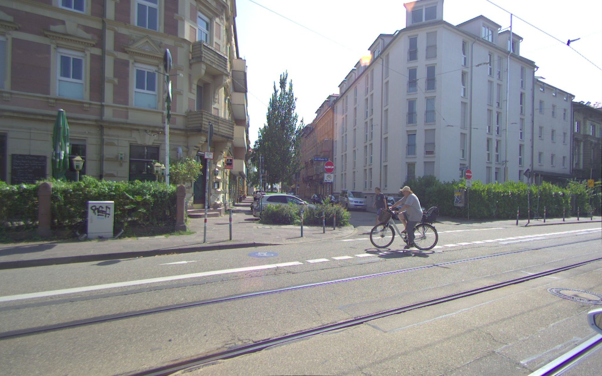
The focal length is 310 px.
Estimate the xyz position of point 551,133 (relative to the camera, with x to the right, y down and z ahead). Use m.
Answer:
(30.31, -6.62, 37.68)

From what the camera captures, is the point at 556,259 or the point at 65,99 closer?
the point at 556,259

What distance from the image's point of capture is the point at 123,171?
565 inches

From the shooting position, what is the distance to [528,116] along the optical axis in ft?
112

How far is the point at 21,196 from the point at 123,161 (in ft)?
20.8

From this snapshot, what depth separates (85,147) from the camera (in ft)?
45.0

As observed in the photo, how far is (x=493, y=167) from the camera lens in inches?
1227

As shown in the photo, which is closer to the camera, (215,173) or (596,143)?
(215,173)

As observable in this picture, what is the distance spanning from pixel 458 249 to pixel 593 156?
5216 cm

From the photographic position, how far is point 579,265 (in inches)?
262

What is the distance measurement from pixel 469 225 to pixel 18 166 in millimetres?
20257

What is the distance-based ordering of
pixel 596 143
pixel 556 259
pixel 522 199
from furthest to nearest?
pixel 596 143, pixel 522 199, pixel 556 259

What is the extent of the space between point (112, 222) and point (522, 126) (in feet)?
129

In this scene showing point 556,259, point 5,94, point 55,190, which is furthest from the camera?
point 5,94

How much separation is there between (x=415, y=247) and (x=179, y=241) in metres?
6.54

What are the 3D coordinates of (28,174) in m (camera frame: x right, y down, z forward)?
(-11.31, -0.65, 12.71)

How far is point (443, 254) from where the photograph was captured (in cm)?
791

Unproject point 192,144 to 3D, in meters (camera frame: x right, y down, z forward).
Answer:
(-5.66, -2.24, 15.74)

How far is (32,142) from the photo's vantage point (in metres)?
12.8

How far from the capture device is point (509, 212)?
2103 centimetres

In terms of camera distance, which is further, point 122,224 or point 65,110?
point 65,110

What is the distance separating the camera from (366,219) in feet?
60.1

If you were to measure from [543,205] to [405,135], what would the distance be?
11583 mm
